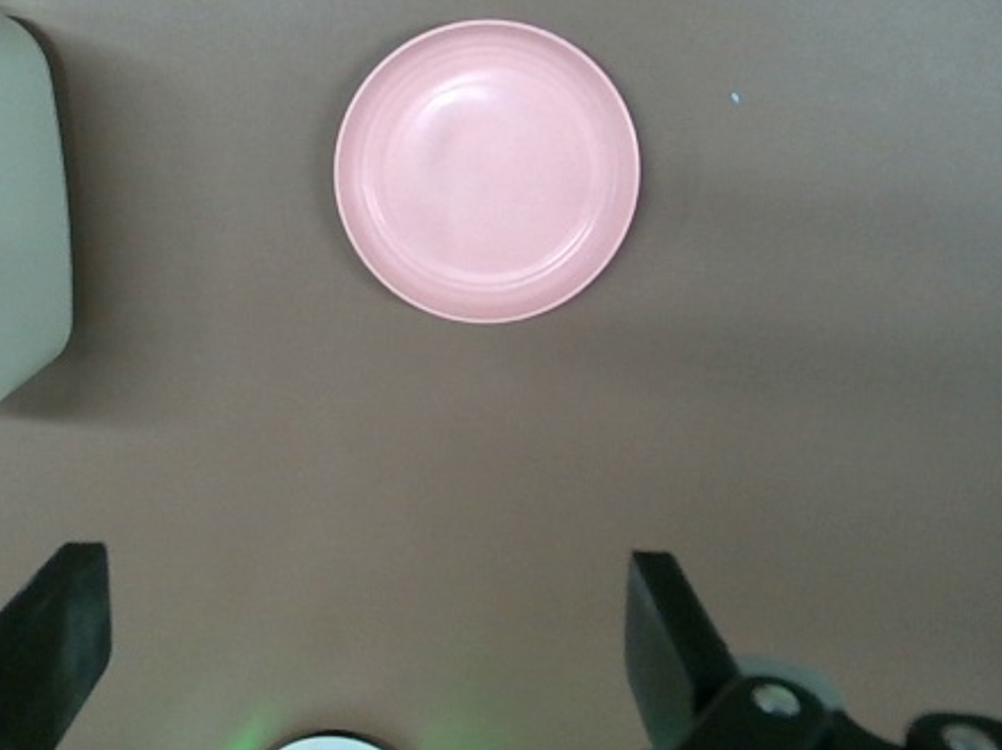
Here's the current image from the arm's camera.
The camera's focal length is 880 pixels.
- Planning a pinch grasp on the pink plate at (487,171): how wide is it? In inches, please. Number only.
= 7.9
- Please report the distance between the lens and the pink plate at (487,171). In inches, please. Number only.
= 23.4
